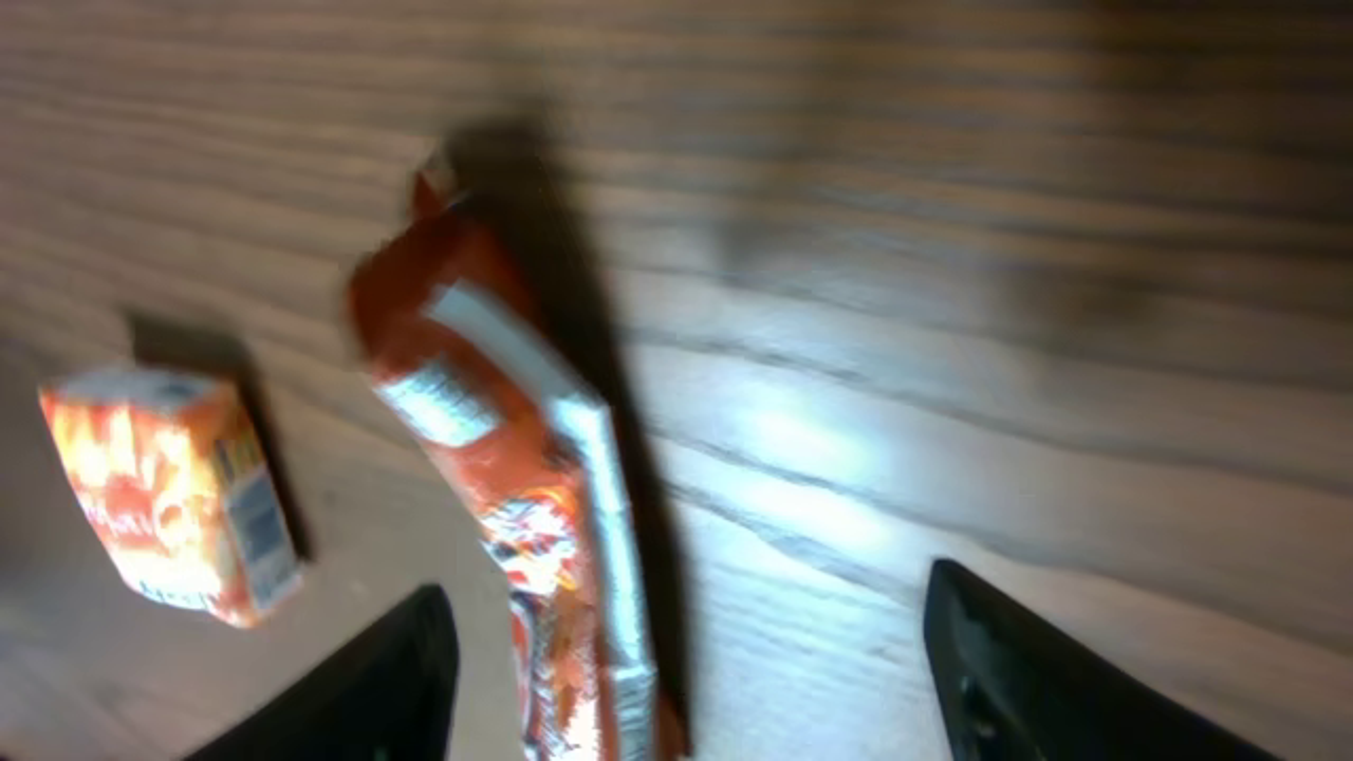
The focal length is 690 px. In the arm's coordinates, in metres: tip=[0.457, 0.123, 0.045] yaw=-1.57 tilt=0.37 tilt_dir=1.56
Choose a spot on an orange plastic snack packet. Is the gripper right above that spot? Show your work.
Orange plastic snack packet: pixel (153, 430)
Going straight down, the gripper lands at: (763, 452)
Error right in the picture ≈ -0.155 m
Error up in the picture ≈ -0.015 m (as if seen from straight overhead; perspective puts the point's pixel above the landing spot)
Picture right, in the arm's axes = (cos(yaw), sin(yaw)) = (cos(-1.57), sin(-1.57)) = (0.001, -1.000)
Picture up, in the arm's axes = (-sin(yaw), cos(yaw)) = (1.000, 0.001)
Move = error right * picture right + error up * picture up = -0.155 * (0.001, -1.000) + (-0.015) * (1.000, 0.001) = (-0.015, 0.155) m
Goal = tip + move = (0.457, 0.123) + (-0.015, 0.155) = (0.442, 0.278) m
Distance to move = sqrt((-0.015)^2 + 0.155^2) = 0.156 m
Lined up (within 0.02 m)? 0.156 >= 0.02, so no
